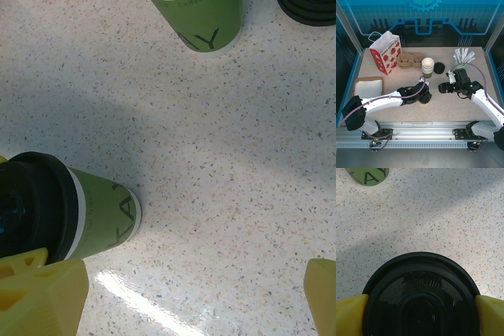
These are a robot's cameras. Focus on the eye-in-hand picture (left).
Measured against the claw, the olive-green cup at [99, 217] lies left.
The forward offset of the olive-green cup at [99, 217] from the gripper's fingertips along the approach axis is 3.8 in.
